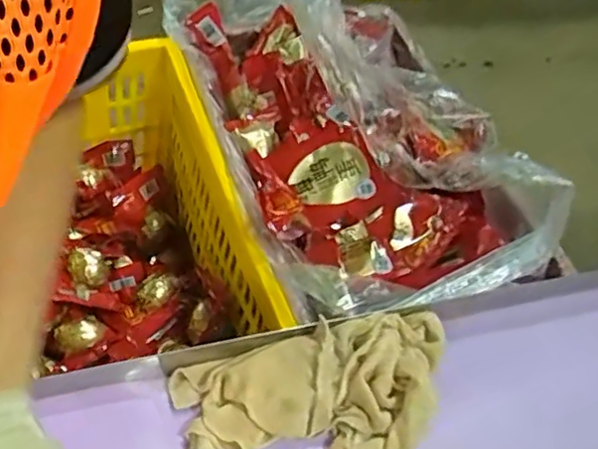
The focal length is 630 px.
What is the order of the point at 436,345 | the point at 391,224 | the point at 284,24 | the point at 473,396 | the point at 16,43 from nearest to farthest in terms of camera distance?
the point at 16,43 < the point at 436,345 < the point at 391,224 < the point at 284,24 < the point at 473,396

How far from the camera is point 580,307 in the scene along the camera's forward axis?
86.5cm

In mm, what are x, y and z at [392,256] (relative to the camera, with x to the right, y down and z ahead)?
(91, 37, 694)

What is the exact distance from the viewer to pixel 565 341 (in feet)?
2.97

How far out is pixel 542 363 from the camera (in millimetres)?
932

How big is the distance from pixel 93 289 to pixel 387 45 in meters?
0.47

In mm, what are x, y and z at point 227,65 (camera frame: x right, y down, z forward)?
(-91, -186, 782)

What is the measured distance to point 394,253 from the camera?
69.7cm

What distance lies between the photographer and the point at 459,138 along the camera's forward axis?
28.45 inches

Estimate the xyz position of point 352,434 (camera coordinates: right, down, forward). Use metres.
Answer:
(0.041, 0.170, 0.510)

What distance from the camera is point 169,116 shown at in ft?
2.79

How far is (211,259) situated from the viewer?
76.6 cm

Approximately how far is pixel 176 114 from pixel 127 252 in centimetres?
18.8

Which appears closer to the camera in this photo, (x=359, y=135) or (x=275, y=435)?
(x=275, y=435)

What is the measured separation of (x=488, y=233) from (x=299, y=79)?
28.4 centimetres

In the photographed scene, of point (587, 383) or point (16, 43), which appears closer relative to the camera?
point (16, 43)

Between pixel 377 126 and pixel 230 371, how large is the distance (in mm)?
345

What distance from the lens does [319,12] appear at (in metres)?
0.81

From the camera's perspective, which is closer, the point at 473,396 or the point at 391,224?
the point at 391,224

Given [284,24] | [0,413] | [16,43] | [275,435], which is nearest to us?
[16,43]

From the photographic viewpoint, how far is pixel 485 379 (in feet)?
3.26

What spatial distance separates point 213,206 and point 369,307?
22.3 cm

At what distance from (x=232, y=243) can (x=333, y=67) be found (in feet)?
0.74
